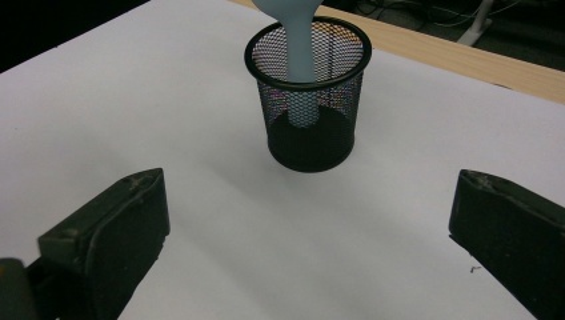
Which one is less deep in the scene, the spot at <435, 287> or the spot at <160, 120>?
The spot at <435, 287>.

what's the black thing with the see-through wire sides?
mesh pen holder

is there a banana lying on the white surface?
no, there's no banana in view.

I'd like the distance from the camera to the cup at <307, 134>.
0.221 meters.

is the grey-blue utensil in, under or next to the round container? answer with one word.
in

